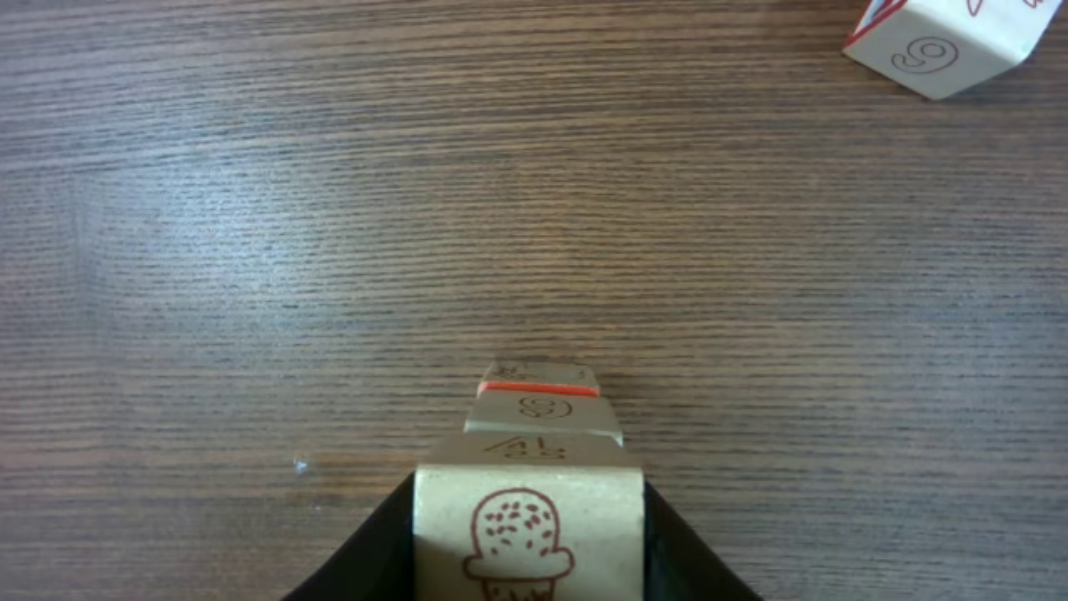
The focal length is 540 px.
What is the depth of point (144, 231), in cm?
16.5
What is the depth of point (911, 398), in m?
0.158
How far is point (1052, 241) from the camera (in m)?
0.154
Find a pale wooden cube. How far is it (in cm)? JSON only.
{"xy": [528, 520], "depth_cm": 7.1}
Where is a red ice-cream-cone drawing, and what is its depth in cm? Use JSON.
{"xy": [521, 560], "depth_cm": 7.2}
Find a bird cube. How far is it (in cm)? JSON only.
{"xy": [940, 44], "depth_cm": 12.9}
